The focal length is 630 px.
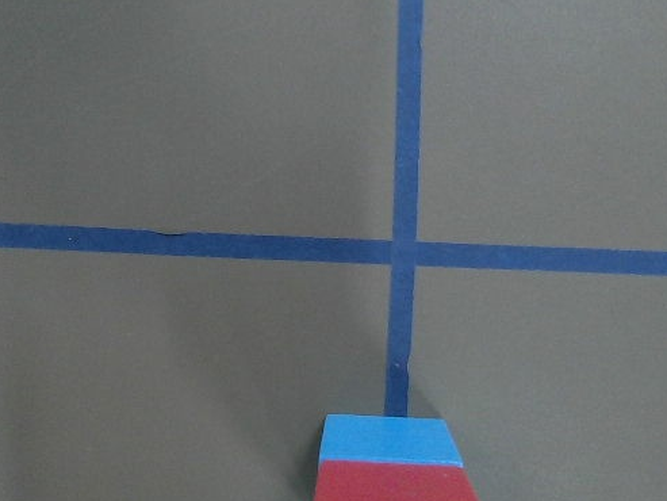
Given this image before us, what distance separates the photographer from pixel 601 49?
0.251 m

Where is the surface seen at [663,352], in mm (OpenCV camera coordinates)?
(138, 43, 255)

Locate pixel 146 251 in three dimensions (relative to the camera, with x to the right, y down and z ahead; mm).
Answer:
(-77, 0, 262)

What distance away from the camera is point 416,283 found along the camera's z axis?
25.8 centimetres

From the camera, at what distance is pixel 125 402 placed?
0.869 ft

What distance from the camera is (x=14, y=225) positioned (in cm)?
26.3

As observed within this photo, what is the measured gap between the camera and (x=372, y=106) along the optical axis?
0.256 m

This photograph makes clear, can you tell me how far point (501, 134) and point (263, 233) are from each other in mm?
105

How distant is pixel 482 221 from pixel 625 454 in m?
0.117

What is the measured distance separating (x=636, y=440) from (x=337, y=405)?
12.8 cm

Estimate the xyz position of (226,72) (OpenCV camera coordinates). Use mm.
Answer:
(-43, -71, 257)

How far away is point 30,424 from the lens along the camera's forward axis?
26.7 cm

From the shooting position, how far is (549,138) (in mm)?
253

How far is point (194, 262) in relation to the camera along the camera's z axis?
0.857 ft

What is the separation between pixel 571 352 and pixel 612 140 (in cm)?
8.8

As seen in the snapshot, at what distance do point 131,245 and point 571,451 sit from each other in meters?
0.203

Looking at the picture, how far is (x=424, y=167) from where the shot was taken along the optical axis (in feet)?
0.840

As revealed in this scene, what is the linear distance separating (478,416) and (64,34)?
22.9 cm
